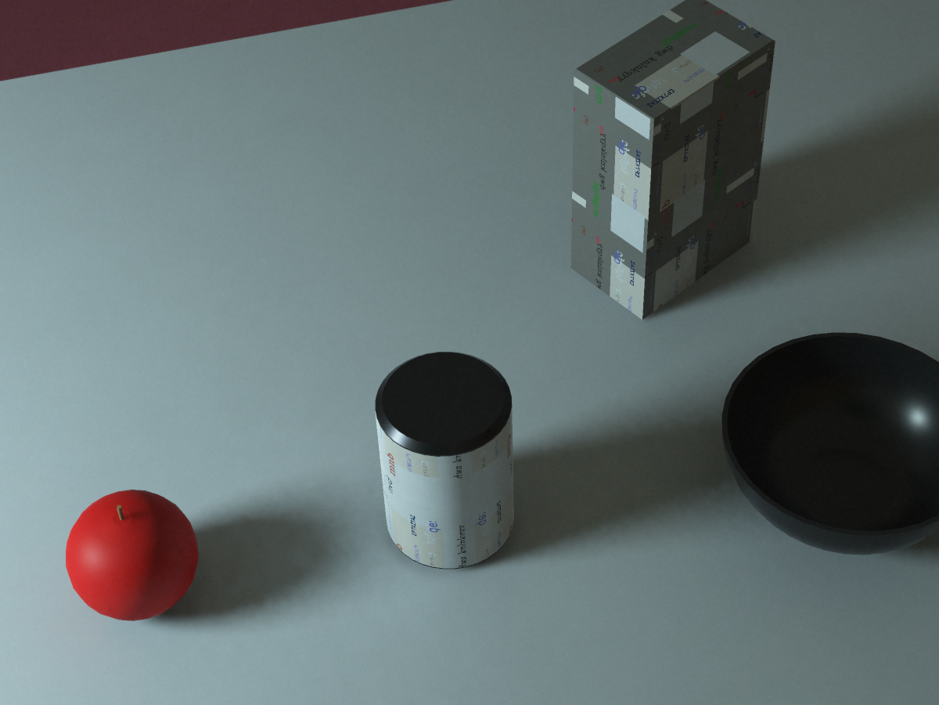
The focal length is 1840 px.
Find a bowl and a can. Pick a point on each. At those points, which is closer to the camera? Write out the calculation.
Bowl: pixel (839, 441), depth ≈ 109.7 cm
Can: pixel (446, 458), depth ≈ 97.0 cm
Compare the depths: 97.0 < 109.7
Closer: can
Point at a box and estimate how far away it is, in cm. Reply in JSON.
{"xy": [667, 153], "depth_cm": 108.2}
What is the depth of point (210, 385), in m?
1.148
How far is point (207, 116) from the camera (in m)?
1.323
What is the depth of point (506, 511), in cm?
103.7
